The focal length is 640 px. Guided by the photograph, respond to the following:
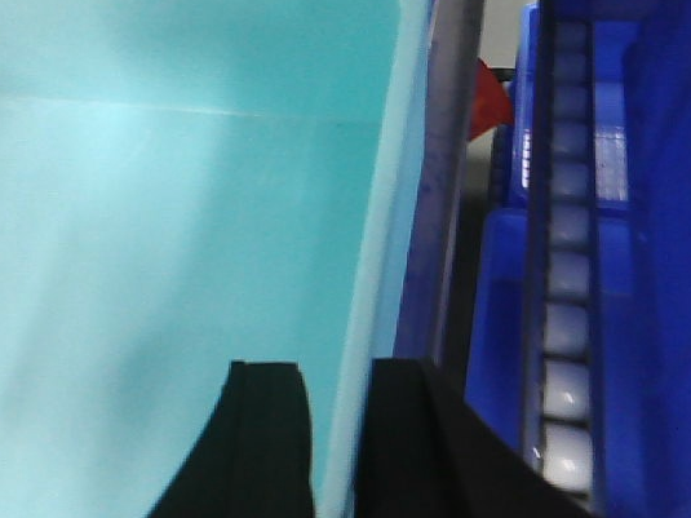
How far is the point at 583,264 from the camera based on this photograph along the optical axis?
1.277 ft

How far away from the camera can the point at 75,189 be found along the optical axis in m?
0.23

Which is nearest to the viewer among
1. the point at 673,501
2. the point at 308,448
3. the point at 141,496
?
the point at 308,448

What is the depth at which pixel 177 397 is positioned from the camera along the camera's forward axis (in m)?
0.21

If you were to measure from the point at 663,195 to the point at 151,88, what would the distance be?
1.013ft

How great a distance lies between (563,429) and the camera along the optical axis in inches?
13.06

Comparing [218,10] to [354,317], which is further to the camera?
[218,10]

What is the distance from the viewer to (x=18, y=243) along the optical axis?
8.76 inches

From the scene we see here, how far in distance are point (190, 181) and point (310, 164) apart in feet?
0.14

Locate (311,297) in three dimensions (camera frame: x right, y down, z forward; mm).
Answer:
(-11, 13, 217)

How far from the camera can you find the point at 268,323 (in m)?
0.21

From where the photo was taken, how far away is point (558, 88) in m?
0.47

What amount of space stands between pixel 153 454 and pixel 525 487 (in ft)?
0.51

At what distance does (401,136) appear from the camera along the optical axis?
12.4 cm

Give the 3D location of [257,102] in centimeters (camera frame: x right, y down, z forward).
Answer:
(-3.2, -5.8, 23.3)

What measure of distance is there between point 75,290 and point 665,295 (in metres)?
0.32

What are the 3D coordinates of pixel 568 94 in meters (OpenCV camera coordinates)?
(0.159, -0.117, 0.460)

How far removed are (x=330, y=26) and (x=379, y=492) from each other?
0.17 meters

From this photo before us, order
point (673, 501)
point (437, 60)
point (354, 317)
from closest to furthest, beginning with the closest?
point (354, 317)
point (673, 501)
point (437, 60)

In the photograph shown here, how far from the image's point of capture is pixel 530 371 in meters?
0.35

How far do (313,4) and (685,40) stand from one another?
278 millimetres

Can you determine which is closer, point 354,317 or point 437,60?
point 354,317

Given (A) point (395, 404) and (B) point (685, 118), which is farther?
(B) point (685, 118)
